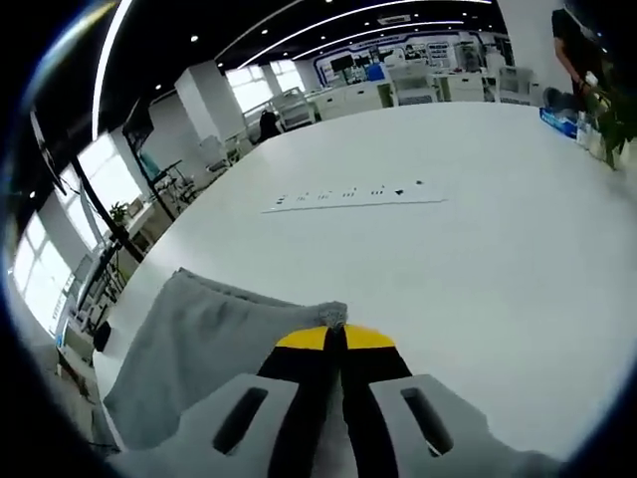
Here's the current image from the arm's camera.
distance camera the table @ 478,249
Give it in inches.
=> It's about 6.3 in away.
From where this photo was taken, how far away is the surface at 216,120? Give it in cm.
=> The camera is 326.0 cm from the surface at 216,120.
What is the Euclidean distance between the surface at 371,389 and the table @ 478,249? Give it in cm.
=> roughly 16.8 cm
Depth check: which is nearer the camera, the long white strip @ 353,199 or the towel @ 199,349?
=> The towel, it seems.
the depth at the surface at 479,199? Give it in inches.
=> Somewhere near 8.0 in.
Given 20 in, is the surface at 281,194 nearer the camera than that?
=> Yes
